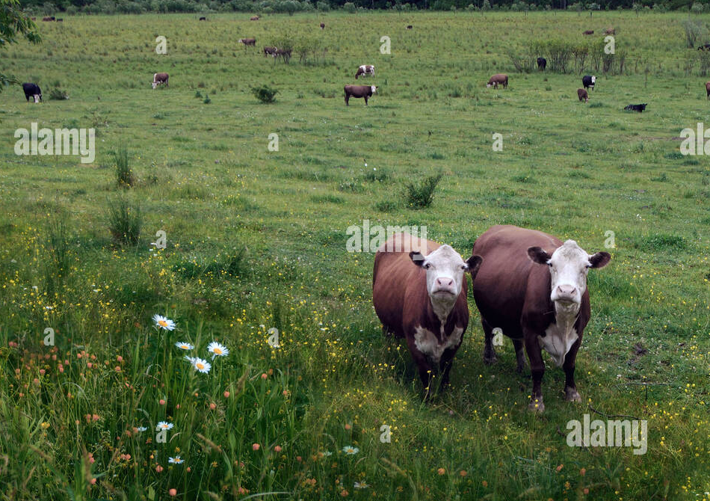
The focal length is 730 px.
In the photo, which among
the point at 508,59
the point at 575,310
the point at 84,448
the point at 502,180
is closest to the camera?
the point at 84,448

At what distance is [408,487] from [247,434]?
1194mm

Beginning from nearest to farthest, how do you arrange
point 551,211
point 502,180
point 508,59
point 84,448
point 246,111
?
point 84,448 → point 551,211 → point 502,180 → point 246,111 → point 508,59

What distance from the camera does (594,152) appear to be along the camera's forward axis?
2239cm

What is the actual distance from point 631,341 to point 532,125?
62.5 ft

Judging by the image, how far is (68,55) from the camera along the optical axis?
4495 cm

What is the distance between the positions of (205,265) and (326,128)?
16365 millimetres

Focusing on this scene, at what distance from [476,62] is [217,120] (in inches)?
829

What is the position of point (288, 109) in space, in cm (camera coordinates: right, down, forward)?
(-266, -570, 2987)

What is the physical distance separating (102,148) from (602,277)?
1574cm

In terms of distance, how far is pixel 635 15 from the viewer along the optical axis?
2812 inches

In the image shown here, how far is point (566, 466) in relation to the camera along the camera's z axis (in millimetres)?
5419

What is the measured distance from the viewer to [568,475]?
5.16m

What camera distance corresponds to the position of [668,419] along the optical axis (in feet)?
21.0

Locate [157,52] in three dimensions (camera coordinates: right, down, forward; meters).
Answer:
(-12.41, -12.42, 46.87)

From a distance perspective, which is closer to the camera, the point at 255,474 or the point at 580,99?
the point at 255,474

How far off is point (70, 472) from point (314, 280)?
592cm

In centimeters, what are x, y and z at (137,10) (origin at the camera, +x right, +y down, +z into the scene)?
(-2341, -2594, 8076)

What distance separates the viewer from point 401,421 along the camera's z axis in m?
5.90

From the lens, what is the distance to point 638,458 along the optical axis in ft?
18.1

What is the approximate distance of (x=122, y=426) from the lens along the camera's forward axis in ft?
16.8

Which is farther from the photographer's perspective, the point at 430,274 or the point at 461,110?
the point at 461,110

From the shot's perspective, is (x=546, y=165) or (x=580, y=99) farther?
(x=580, y=99)
